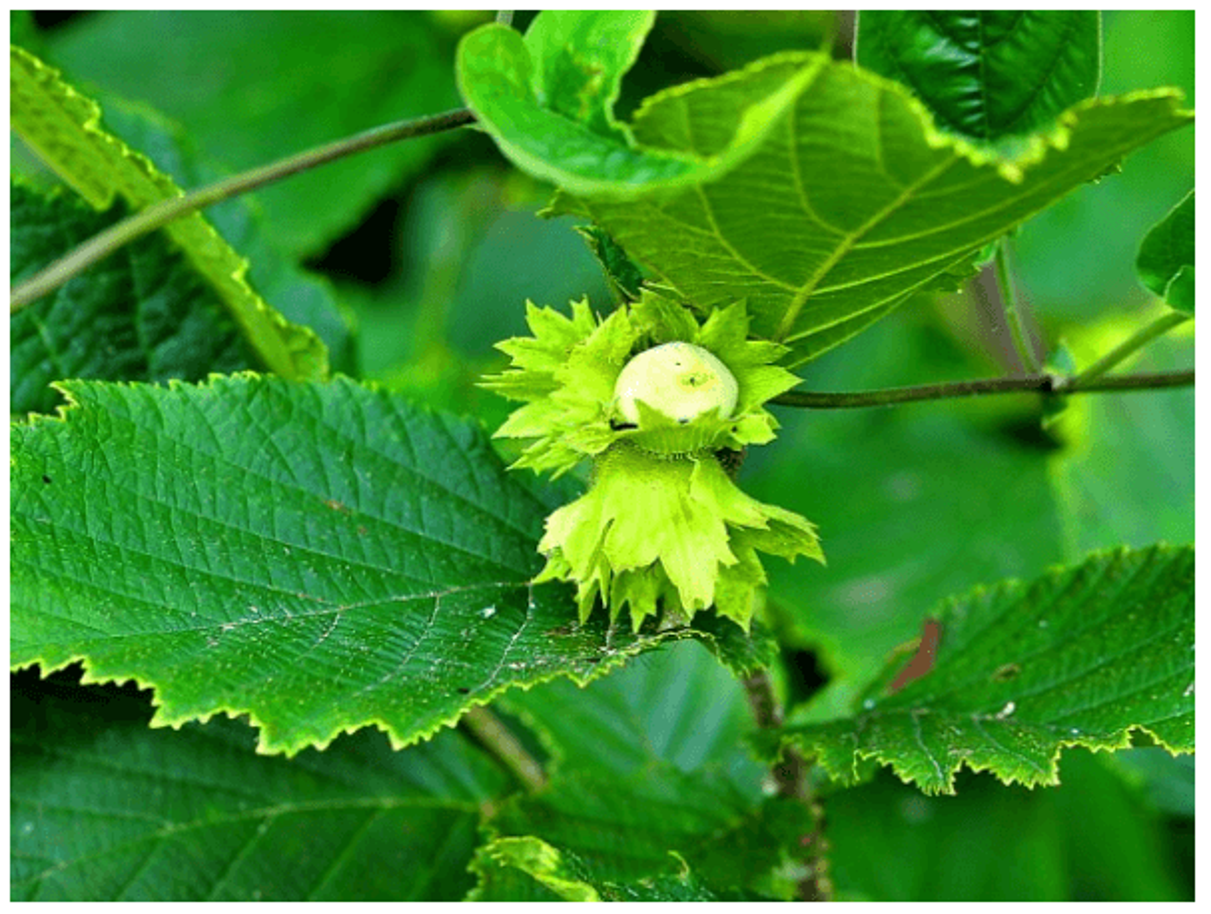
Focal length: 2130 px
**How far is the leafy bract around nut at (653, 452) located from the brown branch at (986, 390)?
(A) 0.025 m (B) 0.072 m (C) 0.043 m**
C

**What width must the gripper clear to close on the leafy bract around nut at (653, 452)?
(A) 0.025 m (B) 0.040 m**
B

